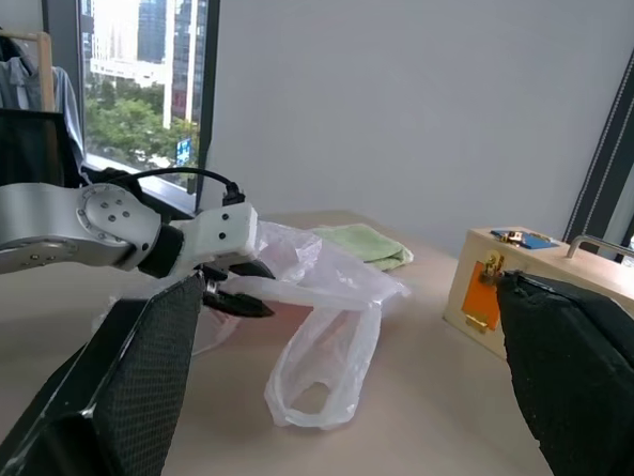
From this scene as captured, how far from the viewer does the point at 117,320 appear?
70 mm

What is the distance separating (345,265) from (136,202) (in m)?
0.207

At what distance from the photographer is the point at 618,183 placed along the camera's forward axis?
0.754 meters

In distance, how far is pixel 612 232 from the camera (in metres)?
0.753

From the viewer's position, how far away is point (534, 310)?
0.276 feet

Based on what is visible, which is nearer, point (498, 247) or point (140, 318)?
point (140, 318)

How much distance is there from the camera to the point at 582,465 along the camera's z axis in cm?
6.9

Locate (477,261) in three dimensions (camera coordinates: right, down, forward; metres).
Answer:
(0.184, 0.027, 0.488)

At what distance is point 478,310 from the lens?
48.6 cm

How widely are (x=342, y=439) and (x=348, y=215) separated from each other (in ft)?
1.961

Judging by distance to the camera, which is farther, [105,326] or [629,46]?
[629,46]

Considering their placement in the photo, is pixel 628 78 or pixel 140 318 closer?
pixel 140 318

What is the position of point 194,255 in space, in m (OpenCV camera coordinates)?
(-0.100, 0.014, 0.341)

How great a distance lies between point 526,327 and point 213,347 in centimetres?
33.9

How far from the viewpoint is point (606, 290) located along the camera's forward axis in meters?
0.384

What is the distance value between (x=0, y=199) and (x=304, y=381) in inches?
10.44

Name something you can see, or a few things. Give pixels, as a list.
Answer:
- coat rack (46, 72)

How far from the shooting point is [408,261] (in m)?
0.689
